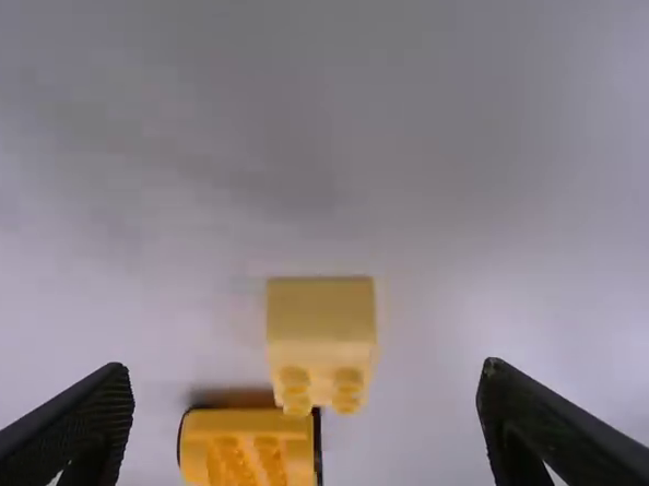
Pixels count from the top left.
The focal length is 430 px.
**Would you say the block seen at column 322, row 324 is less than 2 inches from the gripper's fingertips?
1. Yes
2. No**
1.

